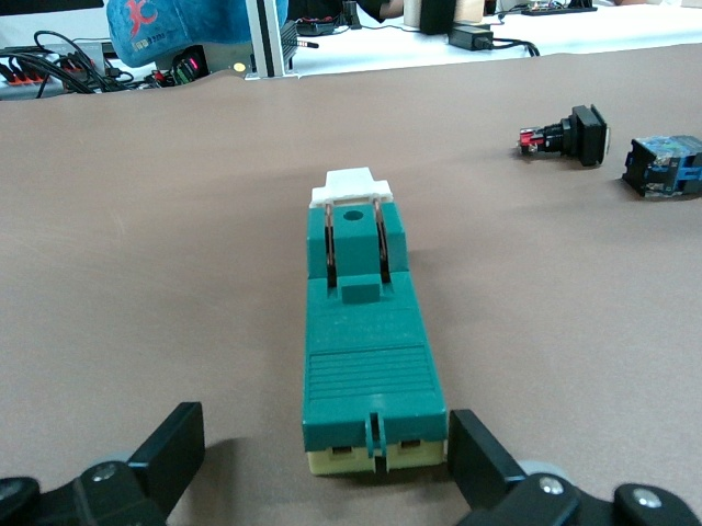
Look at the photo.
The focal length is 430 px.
With the gripper opened to 30 mm, will the switch fit between the fingers? (yes/no)
No

the depth at the switch in mm? Digits only.
152

